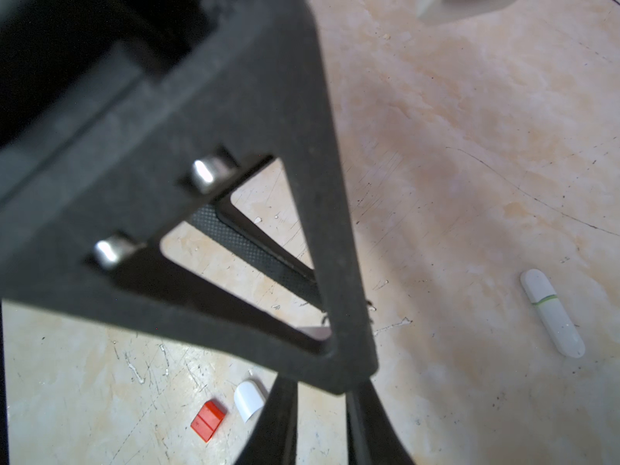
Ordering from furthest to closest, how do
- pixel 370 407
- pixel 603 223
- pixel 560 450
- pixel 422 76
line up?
pixel 422 76, pixel 603 223, pixel 560 450, pixel 370 407

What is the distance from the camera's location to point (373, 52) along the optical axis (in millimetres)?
288

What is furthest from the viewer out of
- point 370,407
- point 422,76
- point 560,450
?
point 422,76

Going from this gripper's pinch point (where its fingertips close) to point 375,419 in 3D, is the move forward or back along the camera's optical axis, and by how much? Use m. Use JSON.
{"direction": "back", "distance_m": 0.030}

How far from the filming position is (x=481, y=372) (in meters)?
0.187

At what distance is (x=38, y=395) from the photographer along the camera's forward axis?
0.207 metres

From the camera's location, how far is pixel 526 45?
10.86 inches

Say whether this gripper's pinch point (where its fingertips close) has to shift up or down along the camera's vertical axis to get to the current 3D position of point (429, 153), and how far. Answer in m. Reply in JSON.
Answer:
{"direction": "up", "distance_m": 0.119}

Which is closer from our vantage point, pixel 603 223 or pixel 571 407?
pixel 571 407

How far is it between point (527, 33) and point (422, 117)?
0.560ft

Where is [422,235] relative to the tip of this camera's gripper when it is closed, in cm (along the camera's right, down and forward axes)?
(9.3, -4.6, 12.4)

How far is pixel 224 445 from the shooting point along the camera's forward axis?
0.187 m

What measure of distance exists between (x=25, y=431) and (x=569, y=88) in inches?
21.62

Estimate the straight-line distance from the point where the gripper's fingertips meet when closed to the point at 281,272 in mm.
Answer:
38

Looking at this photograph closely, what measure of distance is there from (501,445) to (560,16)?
0.418 metres

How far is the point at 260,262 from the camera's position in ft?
0.352

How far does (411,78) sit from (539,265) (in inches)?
8.14

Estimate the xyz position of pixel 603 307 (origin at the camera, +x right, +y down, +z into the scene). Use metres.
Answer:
(0.226, 0.053, 0.193)

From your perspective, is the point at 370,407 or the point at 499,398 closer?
the point at 370,407

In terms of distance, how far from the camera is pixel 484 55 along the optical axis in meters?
0.275

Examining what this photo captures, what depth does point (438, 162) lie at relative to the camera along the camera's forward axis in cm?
24.0

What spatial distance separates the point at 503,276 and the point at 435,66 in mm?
215

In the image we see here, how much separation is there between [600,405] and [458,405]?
97mm

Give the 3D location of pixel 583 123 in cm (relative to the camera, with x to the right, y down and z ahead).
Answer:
(26.8, -10.0, 24.1)

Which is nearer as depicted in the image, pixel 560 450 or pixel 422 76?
pixel 560 450

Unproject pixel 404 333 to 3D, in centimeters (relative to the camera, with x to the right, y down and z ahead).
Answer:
(7.2, 7.2, 19.9)

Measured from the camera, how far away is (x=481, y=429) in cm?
17.7
